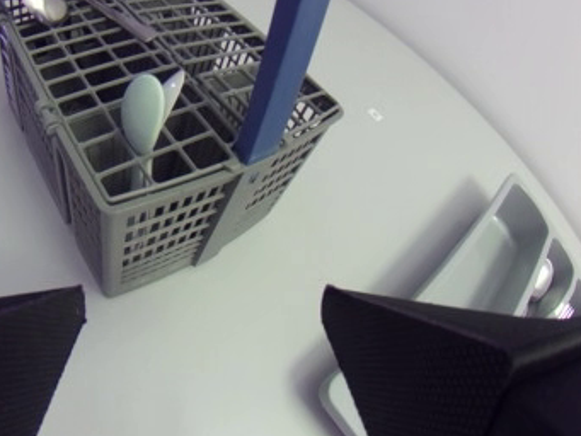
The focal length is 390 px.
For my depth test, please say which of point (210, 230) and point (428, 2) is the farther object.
point (428, 2)

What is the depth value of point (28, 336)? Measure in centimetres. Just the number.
6.2

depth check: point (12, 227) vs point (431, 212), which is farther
point (431, 212)

